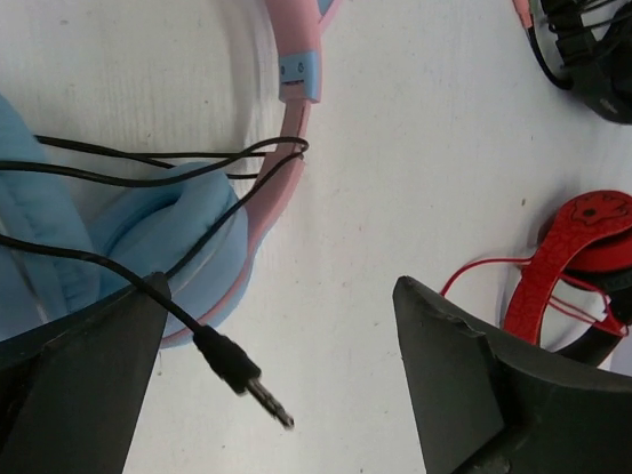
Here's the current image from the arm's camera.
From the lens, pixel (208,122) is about 24 cm away.
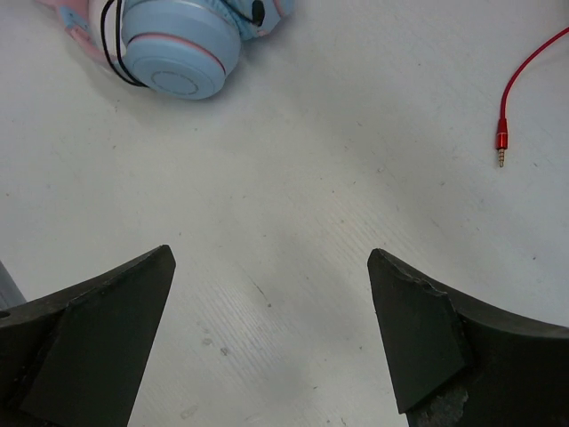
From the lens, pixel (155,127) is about 29 cm away.
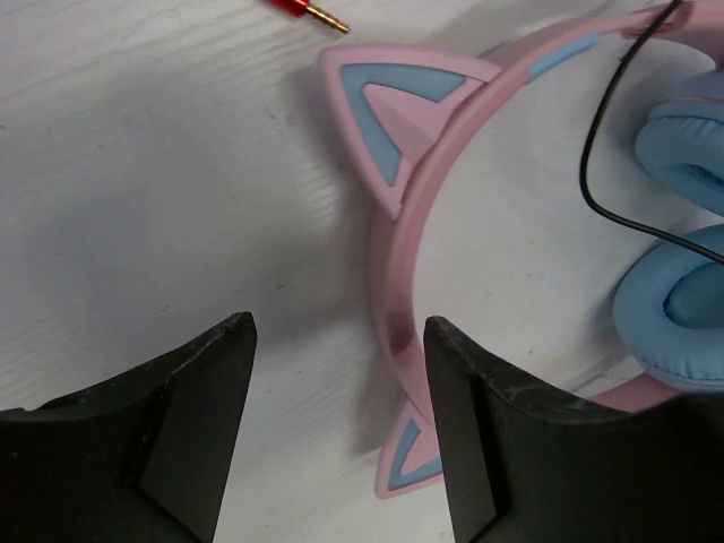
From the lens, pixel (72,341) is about 14 cm away.
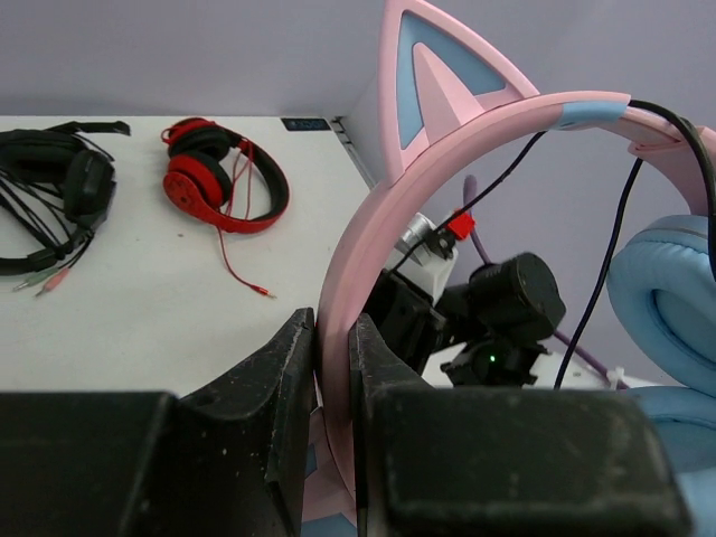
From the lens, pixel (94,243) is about 54 cm away.
